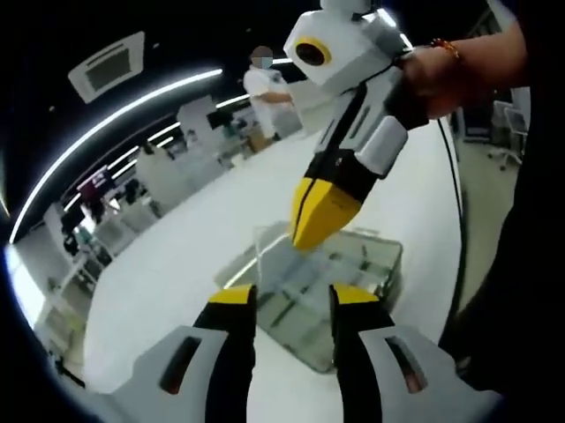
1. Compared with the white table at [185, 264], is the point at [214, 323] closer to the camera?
yes
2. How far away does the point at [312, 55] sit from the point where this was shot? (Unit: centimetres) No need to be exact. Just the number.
10
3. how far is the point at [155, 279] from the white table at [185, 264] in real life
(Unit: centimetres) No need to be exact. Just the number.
12
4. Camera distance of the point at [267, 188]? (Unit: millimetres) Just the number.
623
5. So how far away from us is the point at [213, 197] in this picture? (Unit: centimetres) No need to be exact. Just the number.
78
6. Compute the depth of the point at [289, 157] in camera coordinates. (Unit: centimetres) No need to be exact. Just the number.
87
